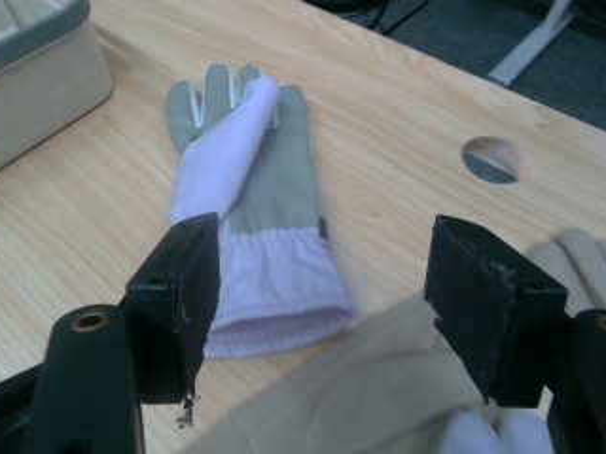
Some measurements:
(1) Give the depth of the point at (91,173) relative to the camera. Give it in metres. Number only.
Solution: 0.313
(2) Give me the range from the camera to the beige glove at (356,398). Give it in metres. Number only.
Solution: 0.217
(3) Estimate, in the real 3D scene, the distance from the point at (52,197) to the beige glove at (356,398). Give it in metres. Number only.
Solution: 0.259
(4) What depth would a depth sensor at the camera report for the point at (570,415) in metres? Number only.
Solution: 0.069
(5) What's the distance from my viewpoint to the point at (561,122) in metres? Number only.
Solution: 0.353
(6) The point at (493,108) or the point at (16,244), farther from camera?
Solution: point at (493,108)
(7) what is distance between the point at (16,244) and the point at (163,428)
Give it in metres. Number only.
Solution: 0.170
